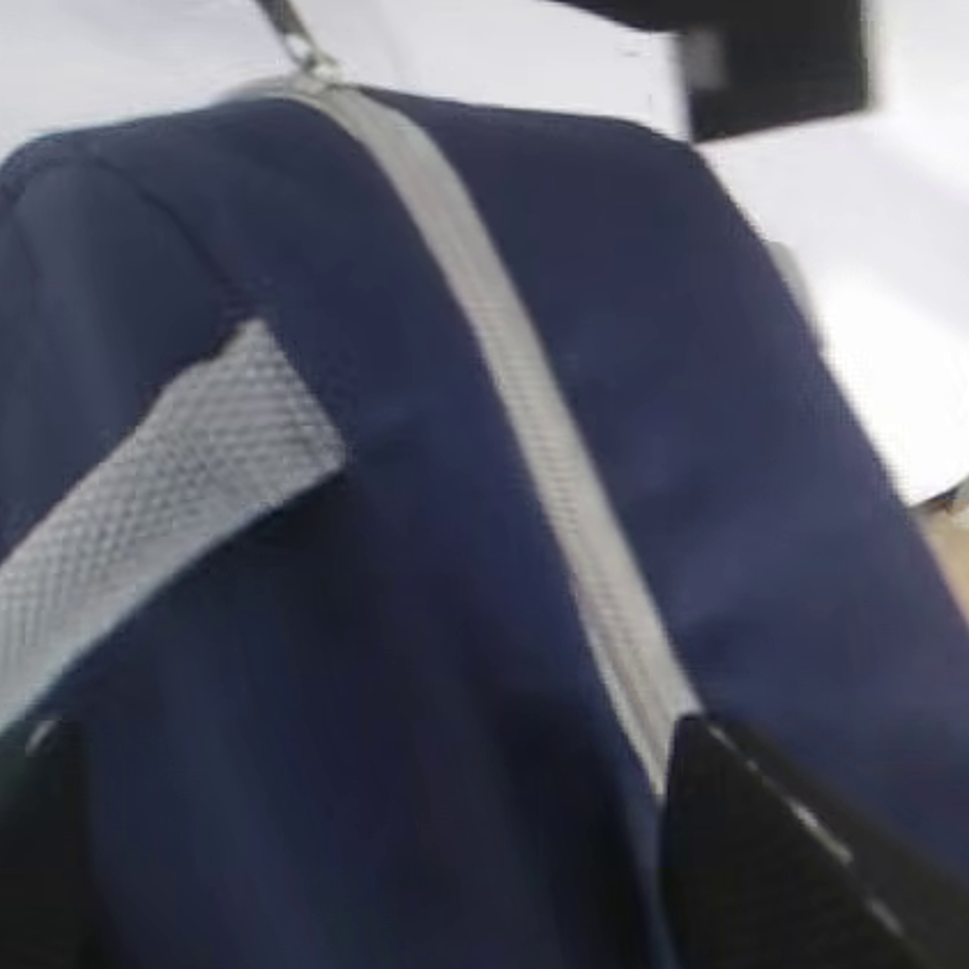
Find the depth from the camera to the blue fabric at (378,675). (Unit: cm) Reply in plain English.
It's roughly 11.7 cm from the lens.
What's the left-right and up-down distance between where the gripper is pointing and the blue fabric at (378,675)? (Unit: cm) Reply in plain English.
0.0 cm to the left and 1.7 cm up, roughly.
